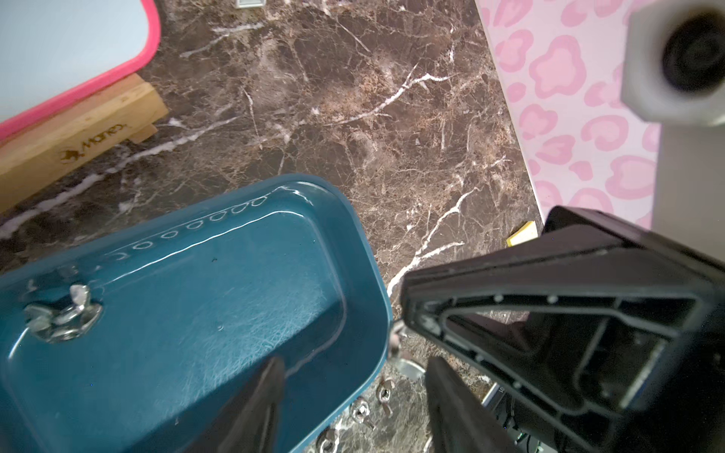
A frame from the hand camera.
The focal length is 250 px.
Question: Tell me the distance between the camera and the wing nut at (62,313). Answer in a sentence.
Answer: It's roughly 6.2 inches from the lens.

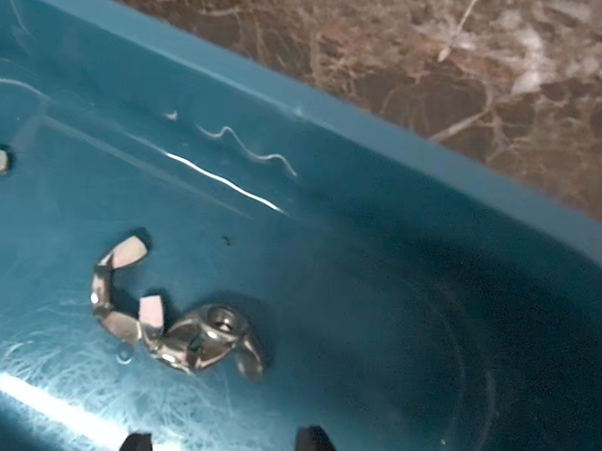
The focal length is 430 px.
Question: Tell me the distance between the camera and the spot at pixel (559,23). Answer in a sentence.
Answer: It's roughly 6.0 inches from the lens.

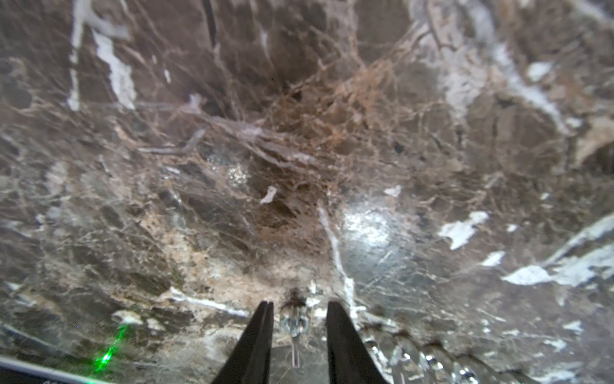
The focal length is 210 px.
Question: Tell me the distance between the camera and the spot at pixel (488,204). Answer in a sentence.
Answer: It's roughly 3.3 inches from the lens.

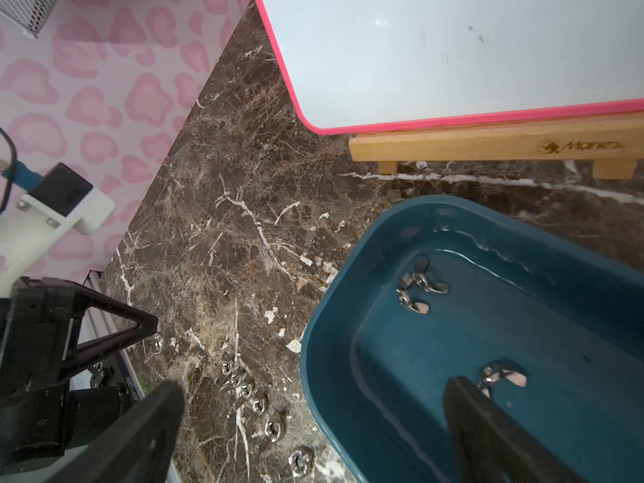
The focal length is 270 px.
Question: Tell me the distance between the camera and the box floor at (552,334). Answer in a sentence.
Answer: It's roughly 7.3 inches from the lens.

